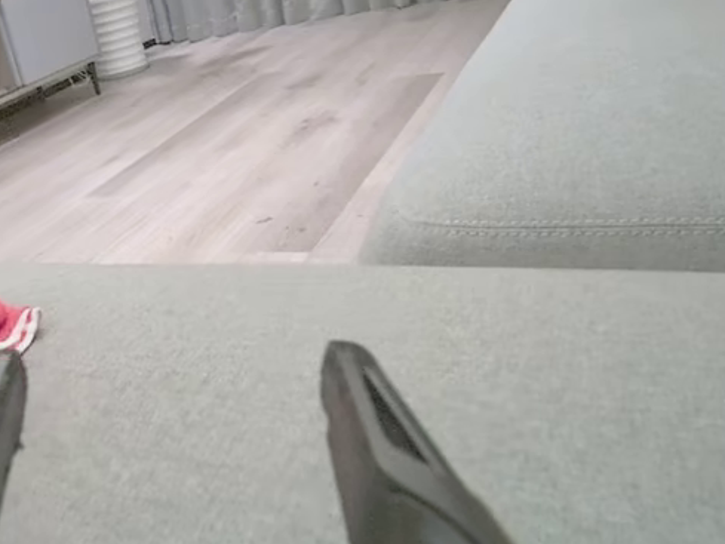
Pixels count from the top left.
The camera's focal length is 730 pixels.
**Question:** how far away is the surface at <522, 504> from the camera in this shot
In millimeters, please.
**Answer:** ~234 mm

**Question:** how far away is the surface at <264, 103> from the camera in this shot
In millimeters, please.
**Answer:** ~2385 mm

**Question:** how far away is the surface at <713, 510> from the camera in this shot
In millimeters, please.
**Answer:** ~228 mm

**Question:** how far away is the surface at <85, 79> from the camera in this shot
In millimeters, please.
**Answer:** ~3240 mm

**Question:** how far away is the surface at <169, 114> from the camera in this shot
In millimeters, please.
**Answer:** ~2449 mm

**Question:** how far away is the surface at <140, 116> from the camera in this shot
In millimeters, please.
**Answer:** ~2530 mm

